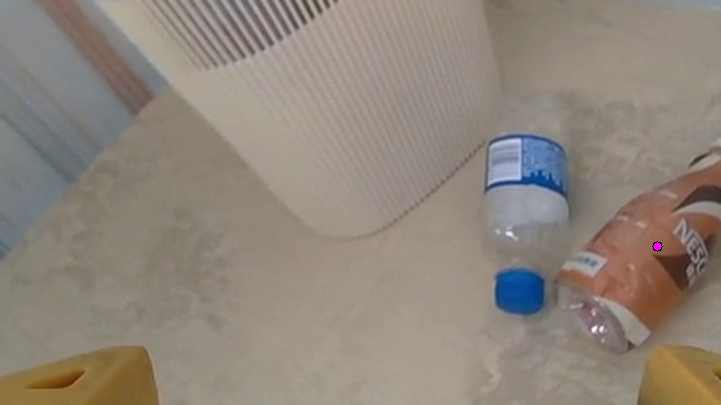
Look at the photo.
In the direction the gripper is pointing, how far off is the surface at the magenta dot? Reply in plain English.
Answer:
Estimated 25.5 cm.
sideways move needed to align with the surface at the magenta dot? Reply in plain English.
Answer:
It's 14.4 cm right.
